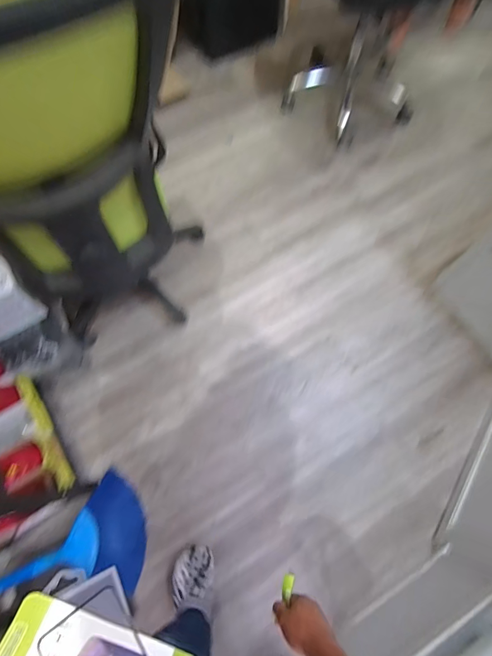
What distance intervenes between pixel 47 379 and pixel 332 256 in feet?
3.619

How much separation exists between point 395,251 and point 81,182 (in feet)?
3.650

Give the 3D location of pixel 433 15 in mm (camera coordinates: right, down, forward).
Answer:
(878, -1460, 1655)

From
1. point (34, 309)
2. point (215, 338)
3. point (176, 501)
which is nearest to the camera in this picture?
point (34, 309)

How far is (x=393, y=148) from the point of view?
1.492 meters

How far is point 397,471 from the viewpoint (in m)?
1.136

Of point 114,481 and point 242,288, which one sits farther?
point 242,288

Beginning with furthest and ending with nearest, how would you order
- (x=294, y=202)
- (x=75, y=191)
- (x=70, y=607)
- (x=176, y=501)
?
(x=294, y=202), (x=176, y=501), (x=75, y=191), (x=70, y=607)

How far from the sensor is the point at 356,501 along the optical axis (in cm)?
110.9

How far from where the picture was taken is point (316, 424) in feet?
3.895

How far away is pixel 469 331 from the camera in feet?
3.959

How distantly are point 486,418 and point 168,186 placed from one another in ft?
4.771

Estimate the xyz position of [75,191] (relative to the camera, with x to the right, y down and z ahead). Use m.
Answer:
(-0.310, -0.249, 0.643)

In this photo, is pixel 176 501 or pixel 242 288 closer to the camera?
pixel 176 501

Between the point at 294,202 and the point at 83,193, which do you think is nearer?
the point at 83,193

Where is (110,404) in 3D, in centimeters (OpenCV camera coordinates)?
(-46.4, 26.1, 121.3)

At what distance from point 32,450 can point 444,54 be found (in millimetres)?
2319

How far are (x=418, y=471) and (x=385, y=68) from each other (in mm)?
1691

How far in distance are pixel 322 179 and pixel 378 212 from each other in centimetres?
26.0

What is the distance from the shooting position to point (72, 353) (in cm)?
109.8

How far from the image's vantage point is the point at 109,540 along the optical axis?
1.027m

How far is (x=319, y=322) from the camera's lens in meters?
1.273

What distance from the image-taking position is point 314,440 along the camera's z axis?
1.170 metres
